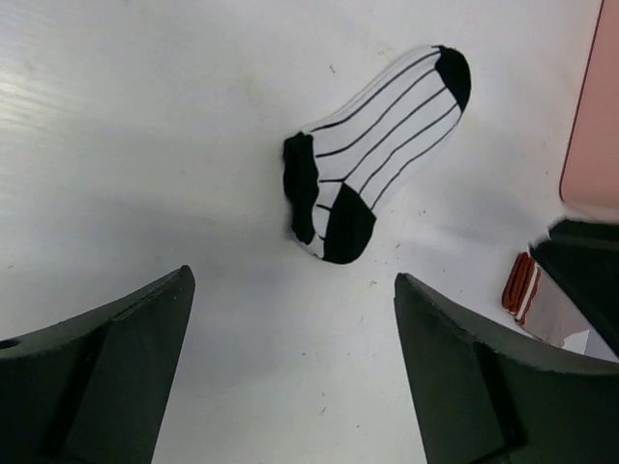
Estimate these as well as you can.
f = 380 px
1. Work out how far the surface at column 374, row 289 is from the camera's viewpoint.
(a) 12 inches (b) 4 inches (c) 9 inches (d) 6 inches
a
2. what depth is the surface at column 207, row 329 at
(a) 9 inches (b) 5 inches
a
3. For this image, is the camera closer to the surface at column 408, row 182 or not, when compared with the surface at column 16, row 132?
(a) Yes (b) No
b
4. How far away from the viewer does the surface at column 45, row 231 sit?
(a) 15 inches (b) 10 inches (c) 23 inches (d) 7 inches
d
